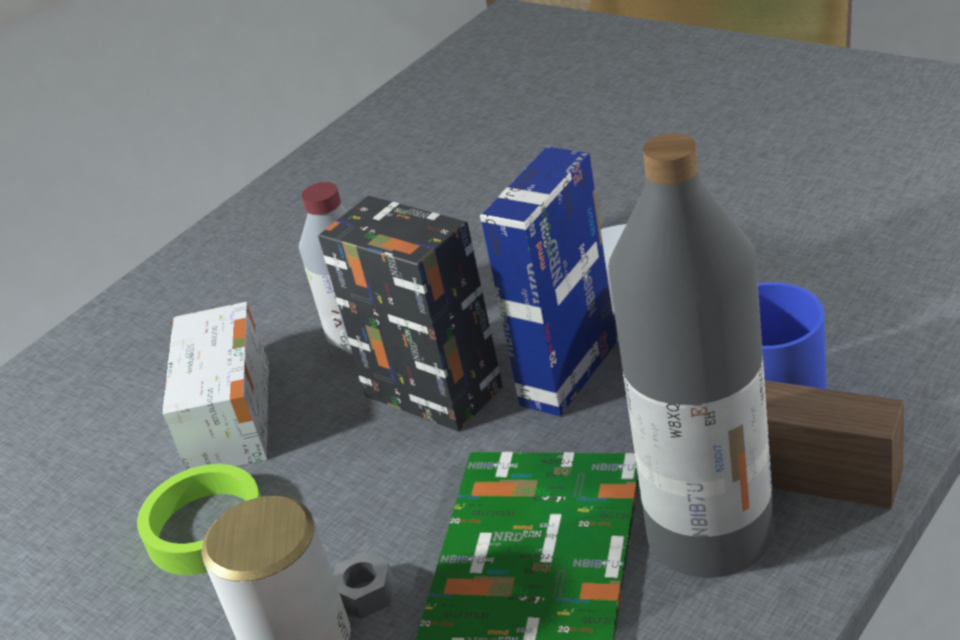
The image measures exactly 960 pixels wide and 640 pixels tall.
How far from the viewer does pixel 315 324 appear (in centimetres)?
124.5

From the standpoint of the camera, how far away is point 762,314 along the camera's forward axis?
3.429 feet

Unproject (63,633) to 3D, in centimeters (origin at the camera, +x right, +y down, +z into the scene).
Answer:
(-30.0, 22.6, 99.2)

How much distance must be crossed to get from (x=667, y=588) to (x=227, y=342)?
0.421 metres

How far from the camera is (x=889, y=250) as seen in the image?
3.883 feet

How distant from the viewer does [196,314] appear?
3.829 ft

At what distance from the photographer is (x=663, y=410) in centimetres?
84.7

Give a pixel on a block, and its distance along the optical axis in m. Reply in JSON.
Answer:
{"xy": [835, 443], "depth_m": 0.932}

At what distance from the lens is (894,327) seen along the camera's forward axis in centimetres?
110.1

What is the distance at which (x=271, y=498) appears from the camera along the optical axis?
0.903 meters

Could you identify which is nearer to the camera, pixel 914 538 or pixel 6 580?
pixel 914 538

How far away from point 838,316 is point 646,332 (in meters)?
0.366

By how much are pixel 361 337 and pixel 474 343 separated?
0.093m

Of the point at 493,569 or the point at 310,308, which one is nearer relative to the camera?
the point at 493,569

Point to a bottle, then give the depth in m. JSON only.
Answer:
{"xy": [693, 369], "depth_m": 0.820}

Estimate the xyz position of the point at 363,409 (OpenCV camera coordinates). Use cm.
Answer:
(-9.6, 7.4, 113.6)

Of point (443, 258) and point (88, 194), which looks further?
point (88, 194)

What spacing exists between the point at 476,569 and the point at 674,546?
5.49 inches

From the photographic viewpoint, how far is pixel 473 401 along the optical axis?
1097 mm
